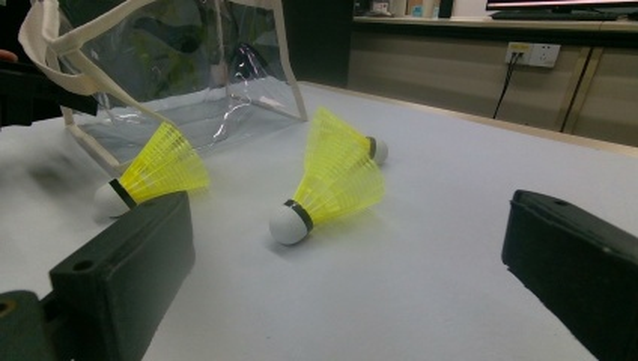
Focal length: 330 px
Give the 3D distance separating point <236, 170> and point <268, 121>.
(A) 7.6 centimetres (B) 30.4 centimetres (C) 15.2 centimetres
C
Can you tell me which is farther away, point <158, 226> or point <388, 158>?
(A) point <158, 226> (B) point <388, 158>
B
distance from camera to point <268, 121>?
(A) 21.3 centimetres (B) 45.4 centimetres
B
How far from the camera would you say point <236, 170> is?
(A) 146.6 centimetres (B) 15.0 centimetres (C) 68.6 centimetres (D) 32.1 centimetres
D
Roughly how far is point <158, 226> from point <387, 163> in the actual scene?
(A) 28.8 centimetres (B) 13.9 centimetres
A
